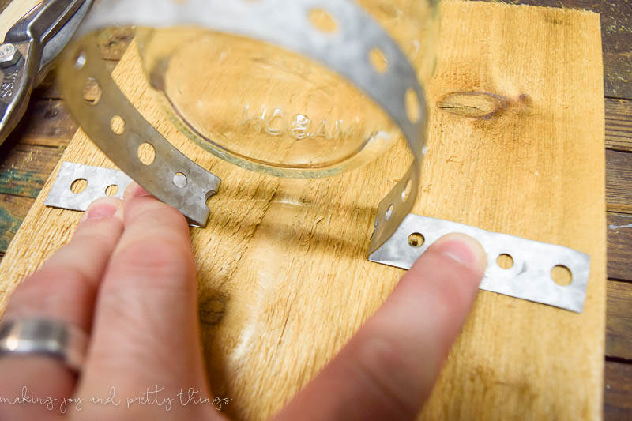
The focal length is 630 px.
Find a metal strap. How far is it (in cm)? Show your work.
Location: (498, 277)
Endpoints: (393, 236), (587, 283)
Apparent span = √((587 − 393)² + (283 − 236)²) = 200 px
Physical span ≈ 6.4 cm
Depth = focal length × physical span ÷ apparent span = 630 × 6.4 ÷ 200 = 20.2 cm
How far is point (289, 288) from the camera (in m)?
0.205
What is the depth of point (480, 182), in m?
0.219
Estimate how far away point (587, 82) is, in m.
0.235
